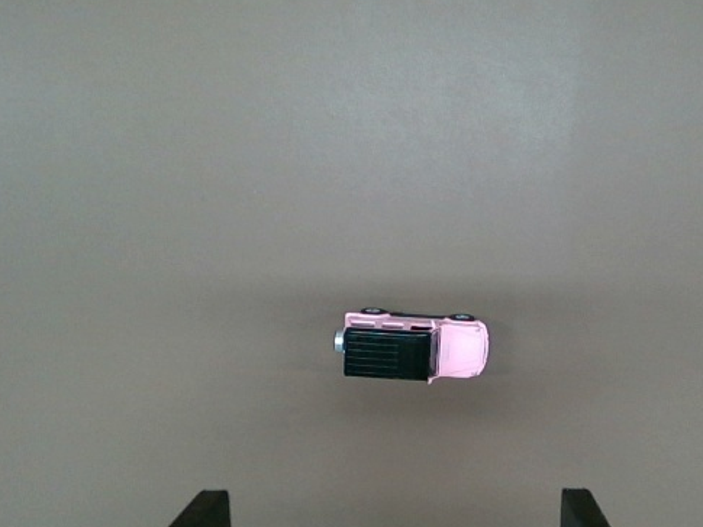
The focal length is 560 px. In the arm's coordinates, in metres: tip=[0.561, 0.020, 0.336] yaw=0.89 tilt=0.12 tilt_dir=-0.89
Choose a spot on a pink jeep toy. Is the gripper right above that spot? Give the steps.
Pink jeep toy: at (384, 343)
Spot straight below the gripper: (430, 278)
Offset right in the image: about -0.036 m
Offset up in the image: about -0.042 m
Image right, in the arm's axes = (cos(yaw), sin(yaw)) = (cos(0.89), sin(0.89)) = (0.629, 0.777)
Image up, in the arm's axes = (-sin(yaw), cos(yaw)) = (-0.777, 0.629)
Move = offset right * image right + offset up * image up = -0.036 * (0.629, 0.777) + (-0.042) * (-0.777, 0.629) = (0.010, -0.054) m
Goal = tip + move = (0.561, 0.020) + (0.010, -0.054) = (0.571, -0.034) m
Distance to move = sqrt(0.010^2 + (-0.054)^2) = 0.055 m
Lined up (within 0.02 m)? 0.055 >= 0.02, so no
